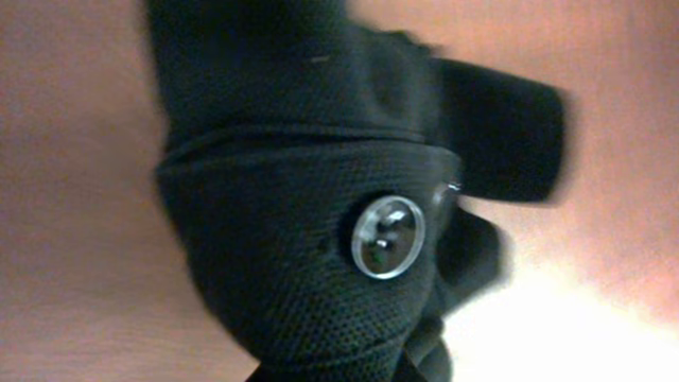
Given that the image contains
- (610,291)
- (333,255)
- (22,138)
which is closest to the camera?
(333,255)

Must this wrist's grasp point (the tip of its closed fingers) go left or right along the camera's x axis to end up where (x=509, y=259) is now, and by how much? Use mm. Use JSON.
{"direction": "right", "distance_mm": 146}

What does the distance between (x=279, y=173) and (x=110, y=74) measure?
0.533 ft

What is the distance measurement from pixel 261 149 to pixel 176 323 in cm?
15.9

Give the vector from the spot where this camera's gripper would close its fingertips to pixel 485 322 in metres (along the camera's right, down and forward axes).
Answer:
(0.119, 0.073, 0.184)

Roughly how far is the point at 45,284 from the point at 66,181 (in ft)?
0.160

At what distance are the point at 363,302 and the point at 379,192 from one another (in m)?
0.020

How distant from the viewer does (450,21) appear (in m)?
0.272

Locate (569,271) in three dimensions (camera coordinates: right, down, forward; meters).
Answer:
(0.220, 0.077, 0.329)

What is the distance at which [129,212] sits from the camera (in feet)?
0.573

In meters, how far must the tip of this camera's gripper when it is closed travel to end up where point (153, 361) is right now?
0.137

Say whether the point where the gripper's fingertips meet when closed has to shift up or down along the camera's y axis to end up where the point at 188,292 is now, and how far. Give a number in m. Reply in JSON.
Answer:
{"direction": "down", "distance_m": 0.021}

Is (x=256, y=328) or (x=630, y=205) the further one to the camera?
(x=630, y=205)

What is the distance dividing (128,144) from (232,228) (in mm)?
146

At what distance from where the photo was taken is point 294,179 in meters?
0.062

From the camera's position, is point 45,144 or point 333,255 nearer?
point 333,255

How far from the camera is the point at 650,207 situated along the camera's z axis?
0.401 meters

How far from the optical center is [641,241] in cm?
38.9

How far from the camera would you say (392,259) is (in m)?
0.065

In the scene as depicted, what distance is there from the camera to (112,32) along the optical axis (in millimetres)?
173

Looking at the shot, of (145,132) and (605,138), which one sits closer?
(145,132)

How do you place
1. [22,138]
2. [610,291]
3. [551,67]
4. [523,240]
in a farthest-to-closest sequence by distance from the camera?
[610,291] > [551,67] > [523,240] > [22,138]

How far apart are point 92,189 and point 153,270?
5.0 cm

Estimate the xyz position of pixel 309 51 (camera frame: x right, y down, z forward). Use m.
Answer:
(-0.006, -0.029, 0.070)

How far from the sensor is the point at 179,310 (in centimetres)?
18.3

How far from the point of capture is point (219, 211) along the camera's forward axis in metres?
0.064

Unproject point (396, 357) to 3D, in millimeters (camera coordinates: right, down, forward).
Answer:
(10, 30, 63)
